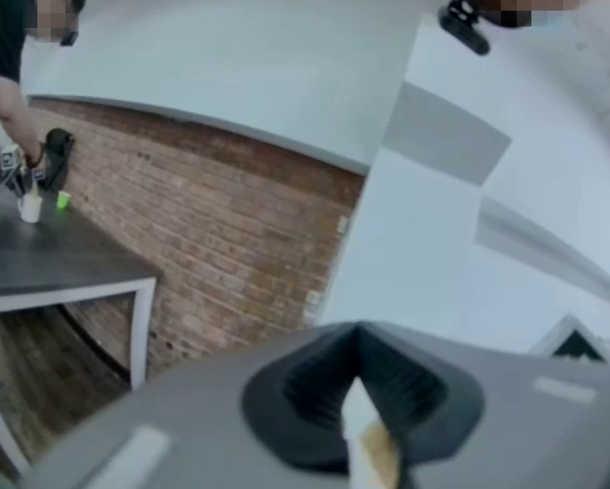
Compute the depth of pixel (183,275) in camera coordinates. Write numbers in words.
Answer:
Eighty-three centimetres
Compute the depth of pixel (457,281) in camera coordinates. Write numbers in words.
Answer:
Fifty-one centimetres
Compute the depth of pixel (414,319) in camera coordinates. Write numbers in words.
Answer:
Fifty-two centimetres
Compute the depth of pixel (277,216) in camera coordinates. Write numbers in words.
Answer:
Seventy-eight centimetres
